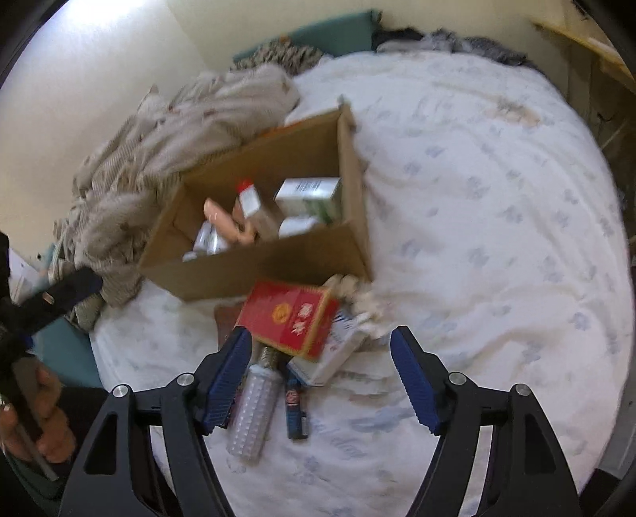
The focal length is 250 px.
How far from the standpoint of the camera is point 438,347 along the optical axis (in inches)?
7.29

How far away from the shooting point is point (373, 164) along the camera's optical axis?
0.323 m

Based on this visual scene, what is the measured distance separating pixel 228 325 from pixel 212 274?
0.071 metres

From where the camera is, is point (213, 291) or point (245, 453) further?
point (213, 291)

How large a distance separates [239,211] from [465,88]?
54.4cm

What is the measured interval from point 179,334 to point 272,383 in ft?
0.599

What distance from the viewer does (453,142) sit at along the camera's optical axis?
29.1 cm

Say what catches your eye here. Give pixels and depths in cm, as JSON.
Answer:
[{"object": "red booklet", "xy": [294, 318], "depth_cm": 18.5}, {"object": "perforated LED bulb", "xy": [254, 410], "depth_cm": 19.0}, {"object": "open cardboard box", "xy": [262, 271], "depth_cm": 23.1}, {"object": "white flowered sheet", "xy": [497, 239], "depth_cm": 21.0}, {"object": "white carton", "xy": [334, 354], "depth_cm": 18.1}]

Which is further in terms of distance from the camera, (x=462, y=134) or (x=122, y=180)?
(x=122, y=180)

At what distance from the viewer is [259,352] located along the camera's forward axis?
0.229 metres

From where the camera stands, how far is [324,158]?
0.314 metres

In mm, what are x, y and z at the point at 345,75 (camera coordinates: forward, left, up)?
(622, -83, 617)

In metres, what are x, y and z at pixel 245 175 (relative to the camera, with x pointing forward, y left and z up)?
(0.343, 0.114, 0.136)

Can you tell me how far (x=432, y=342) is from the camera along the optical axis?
0.190 meters

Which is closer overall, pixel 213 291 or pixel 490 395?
pixel 490 395

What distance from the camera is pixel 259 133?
0.486m

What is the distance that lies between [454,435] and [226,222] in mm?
343

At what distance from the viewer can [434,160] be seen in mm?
288
